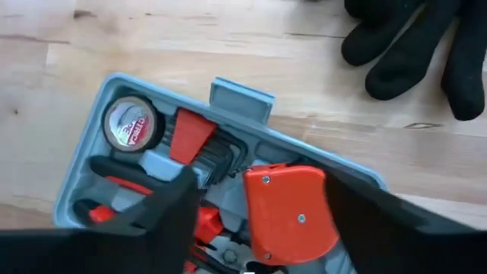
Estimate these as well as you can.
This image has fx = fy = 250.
What's the grasp width for the tape roll at (132, 121) in m?
=> 0.05 metres
Camera-to-tape roll at (132, 121) range in m?
=> 0.18 metres
